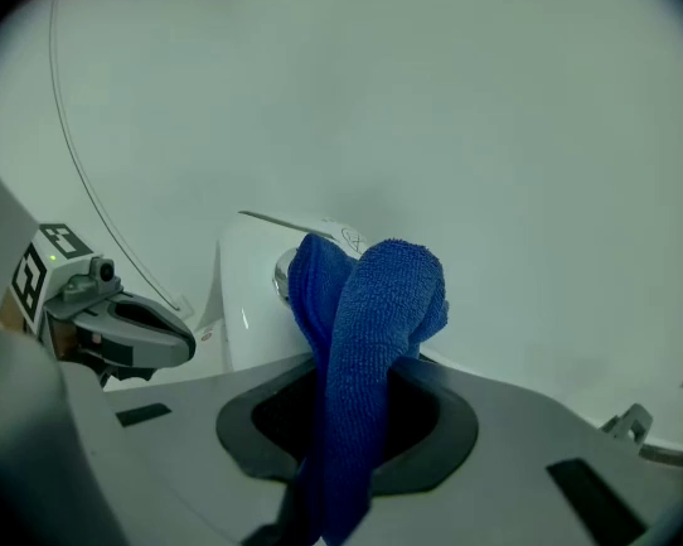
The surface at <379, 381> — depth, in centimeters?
7.9
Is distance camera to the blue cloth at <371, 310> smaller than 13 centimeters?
Yes
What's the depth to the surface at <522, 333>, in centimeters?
26.2
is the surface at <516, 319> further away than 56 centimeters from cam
No
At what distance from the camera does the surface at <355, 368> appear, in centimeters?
7.7
